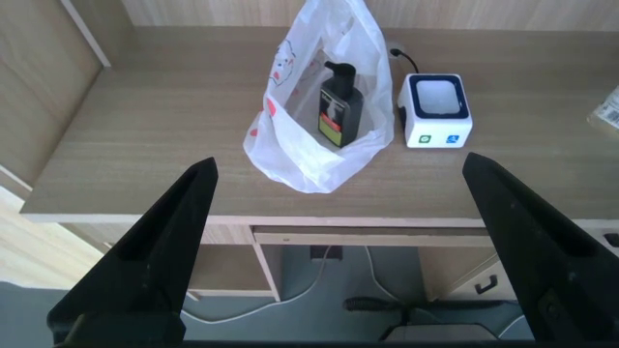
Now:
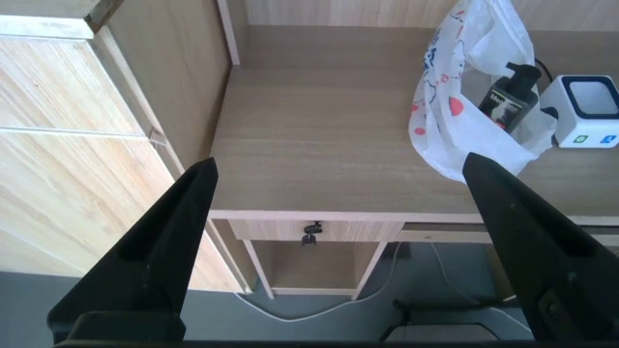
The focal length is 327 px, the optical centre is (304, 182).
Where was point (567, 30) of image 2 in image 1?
[456, 28]
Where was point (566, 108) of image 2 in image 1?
[410, 108]
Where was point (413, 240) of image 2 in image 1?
[275, 242]
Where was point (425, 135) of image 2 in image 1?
[256, 137]
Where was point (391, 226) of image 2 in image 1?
[238, 229]
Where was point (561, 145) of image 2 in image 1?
[408, 145]
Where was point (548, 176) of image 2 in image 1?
[389, 177]
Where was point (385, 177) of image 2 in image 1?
[219, 179]
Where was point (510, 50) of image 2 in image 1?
[368, 48]
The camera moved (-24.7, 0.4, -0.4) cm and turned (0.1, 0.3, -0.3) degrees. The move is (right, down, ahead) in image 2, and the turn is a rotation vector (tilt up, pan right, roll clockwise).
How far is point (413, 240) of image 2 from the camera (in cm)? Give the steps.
Same point in image 1: (275, 242)
Lens distortion: small
Without the rotation = (275, 242) rotated by (-0.1, -0.3, 0.3) degrees = (273, 242)
Disparity in x = 273 - 413 = -140 px
Pixels from centre = 273 - 304 = -31 px
Depth = (focal length · move right - pixels from centre · move ahead) / disparity = (327 · (-24.7) - (-31) · (-0.4)) / (-140) = (-8076.9 - 12.4) / (-140) = -8089.3 / (-140) = 57.8 cm
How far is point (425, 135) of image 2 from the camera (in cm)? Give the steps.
Same point in image 1: (256, 137)
Lens distortion: small
Without the rotation = (256, 137) rotated by (-0.1, -0.3, 0.3) degrees = (254, 137)
Disparity in x = 254 - 425 = -171 px
Pixels from centre = 254 - 304 = -50 px
Depth = (focal length · move right - pixels from centre · move ahead) / disparity = (327 · (-24.7) - (-50) · (-0.4)) / (-171) = (-8076.9 - 20) / (-171) = -8096.9 / (-171) = 47.4 cm
